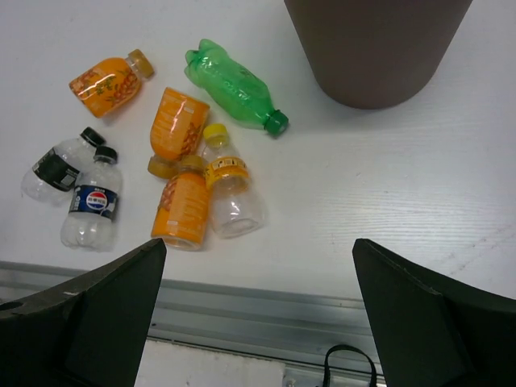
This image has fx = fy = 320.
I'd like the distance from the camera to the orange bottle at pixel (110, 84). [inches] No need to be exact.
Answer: 18 inches from the camera.
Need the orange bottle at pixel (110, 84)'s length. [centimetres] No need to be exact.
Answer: It's 11 centimetres long.
